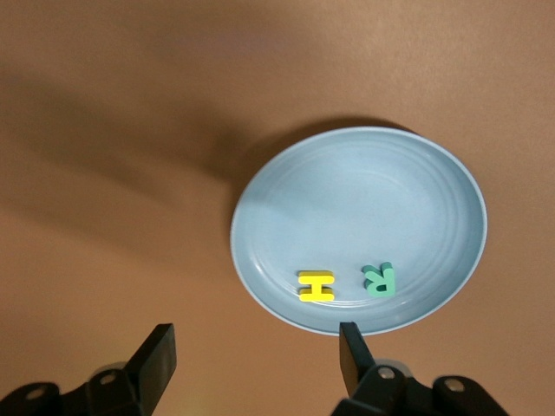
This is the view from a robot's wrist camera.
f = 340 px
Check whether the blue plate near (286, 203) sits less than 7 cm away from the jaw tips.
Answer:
no
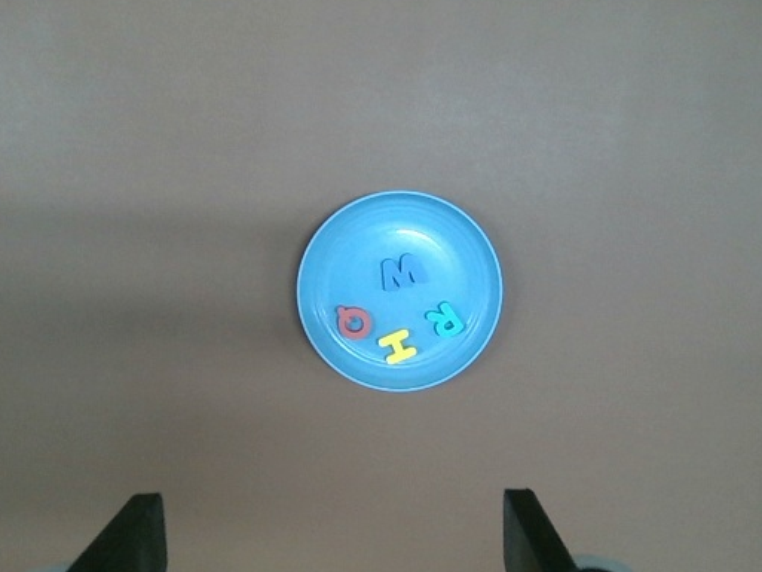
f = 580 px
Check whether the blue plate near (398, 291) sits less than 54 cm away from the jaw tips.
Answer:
yes
